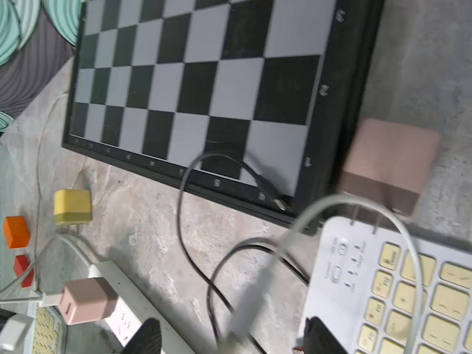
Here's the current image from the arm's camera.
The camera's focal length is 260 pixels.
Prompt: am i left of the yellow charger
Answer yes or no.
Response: no

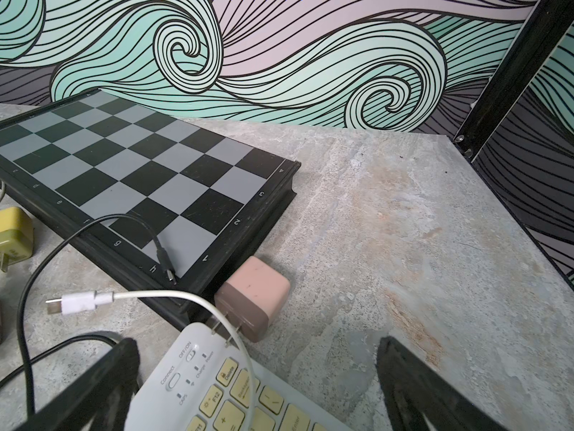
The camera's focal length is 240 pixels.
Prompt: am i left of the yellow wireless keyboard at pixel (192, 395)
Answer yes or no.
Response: no

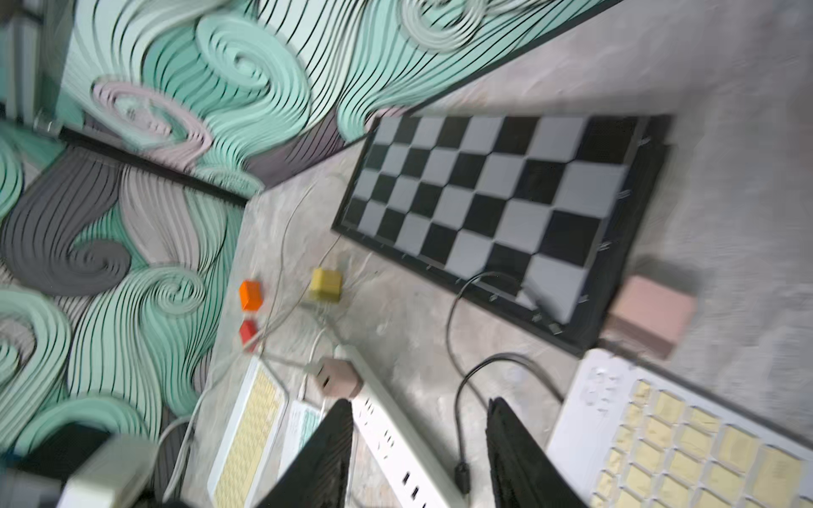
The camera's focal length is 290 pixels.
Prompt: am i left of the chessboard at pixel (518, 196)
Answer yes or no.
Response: yes

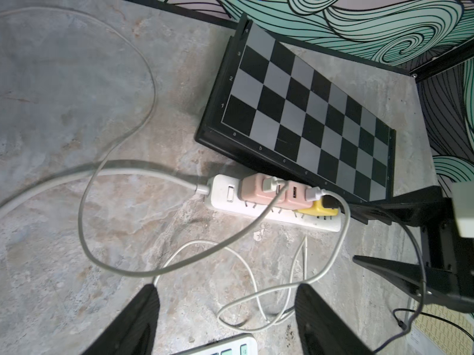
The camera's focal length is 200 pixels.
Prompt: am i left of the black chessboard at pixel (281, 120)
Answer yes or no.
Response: yes

